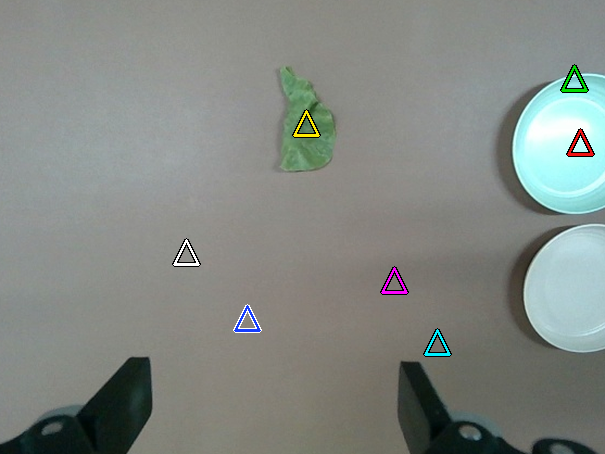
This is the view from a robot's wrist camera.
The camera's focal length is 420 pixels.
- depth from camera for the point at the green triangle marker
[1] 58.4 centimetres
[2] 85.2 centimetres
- 1
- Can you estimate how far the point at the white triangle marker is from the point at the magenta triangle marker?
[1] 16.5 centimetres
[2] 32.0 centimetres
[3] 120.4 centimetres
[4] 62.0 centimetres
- 2
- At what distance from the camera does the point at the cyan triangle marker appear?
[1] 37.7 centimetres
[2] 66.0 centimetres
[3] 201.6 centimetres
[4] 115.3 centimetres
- 2
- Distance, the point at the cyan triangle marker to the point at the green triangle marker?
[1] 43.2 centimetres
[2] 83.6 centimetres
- 1
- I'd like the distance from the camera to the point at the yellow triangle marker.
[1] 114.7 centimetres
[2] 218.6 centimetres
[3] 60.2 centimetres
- 3
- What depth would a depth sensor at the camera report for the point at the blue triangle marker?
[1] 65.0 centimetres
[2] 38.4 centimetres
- 1
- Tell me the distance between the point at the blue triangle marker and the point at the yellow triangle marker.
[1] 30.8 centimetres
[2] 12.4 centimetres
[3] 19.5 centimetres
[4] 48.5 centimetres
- 1
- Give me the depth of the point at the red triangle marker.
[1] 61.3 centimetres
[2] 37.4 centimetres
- 1
